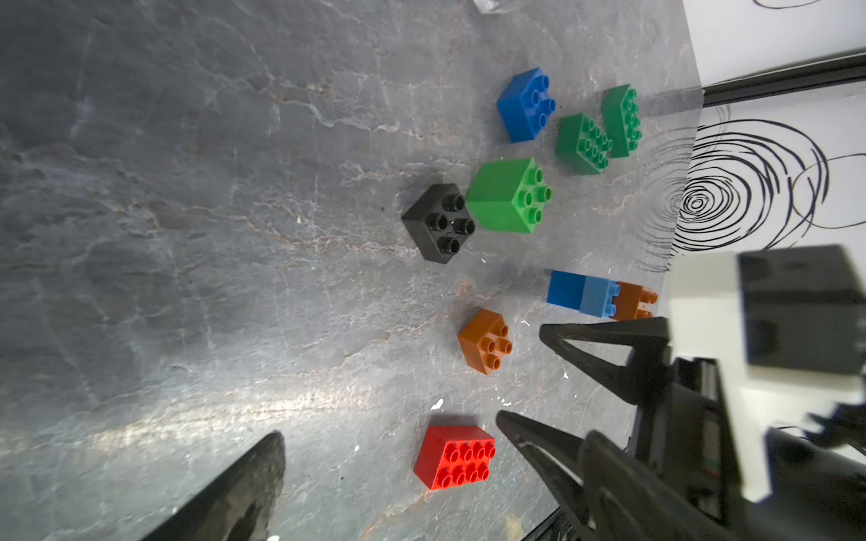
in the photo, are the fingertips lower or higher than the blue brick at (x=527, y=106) Lower
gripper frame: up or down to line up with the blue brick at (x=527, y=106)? Up
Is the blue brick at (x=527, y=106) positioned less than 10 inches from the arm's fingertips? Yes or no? Yes
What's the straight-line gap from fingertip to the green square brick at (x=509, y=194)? 136 millimetres
